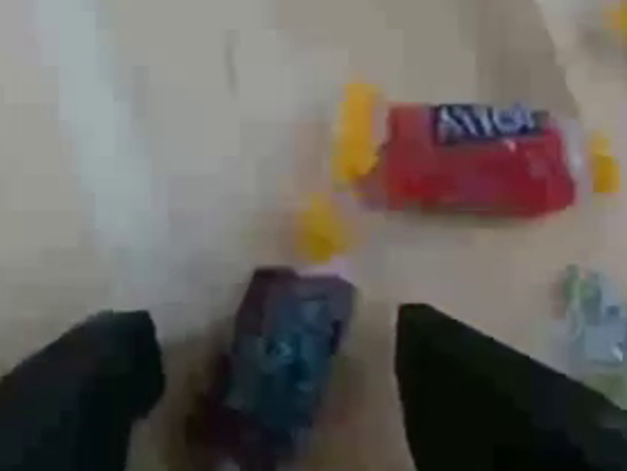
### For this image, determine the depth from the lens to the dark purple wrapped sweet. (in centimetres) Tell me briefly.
The depth is 10.4cm.

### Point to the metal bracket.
No metal bracket in view, so I can't say.

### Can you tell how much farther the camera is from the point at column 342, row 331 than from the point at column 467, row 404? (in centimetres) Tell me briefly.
It's 2.4cm farther away.

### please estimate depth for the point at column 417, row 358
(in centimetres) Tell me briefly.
Roughly 10.0cm.

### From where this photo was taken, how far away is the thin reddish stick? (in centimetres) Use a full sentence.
I don't see any thin reddish stick in this image.

